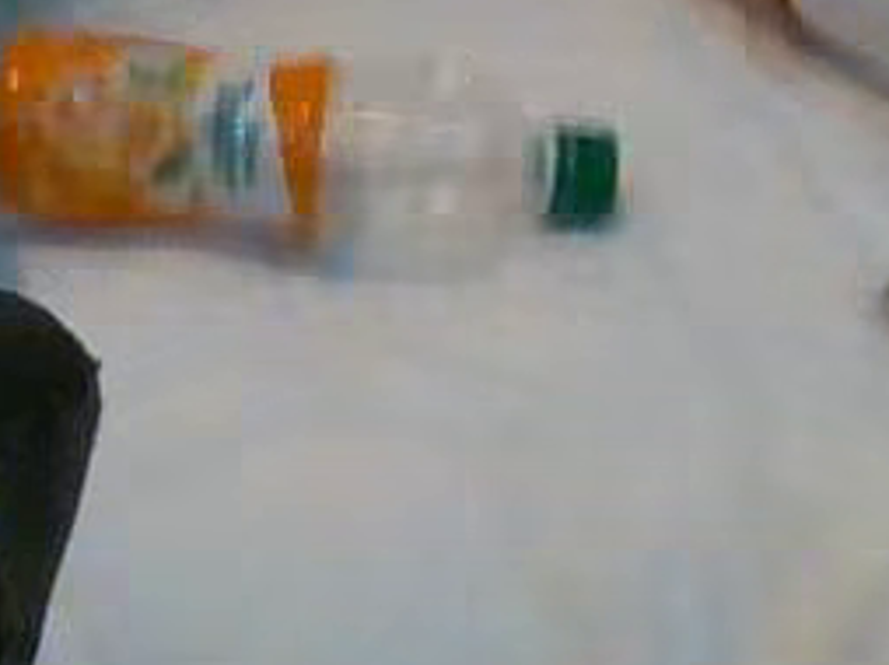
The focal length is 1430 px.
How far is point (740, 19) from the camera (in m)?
0.52
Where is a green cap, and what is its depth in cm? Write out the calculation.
Pixel: (586, 148)
Edge pixels: (582, 124), (582, 225)
Apparent size = 225 - 124 = 101 px
Real size: about 3.0 cm
Depth = focal length * real size / apparent size = 1430 * 3.0 / 101 = 42.5 cm
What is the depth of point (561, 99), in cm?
48.2
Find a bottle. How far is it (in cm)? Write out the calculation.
Pixel: (400, 166)
Edge pixels: (296, 243), (309, 58)
Apparent size = sqrt((309 - 296)^2 + (243 - 58)^2) = 185 px
Real size: about 5.3 cm
Depth = focal length * real size / apparent size = 1430 * 5.3 / 185 = 41.0 cm
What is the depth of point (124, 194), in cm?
40.0
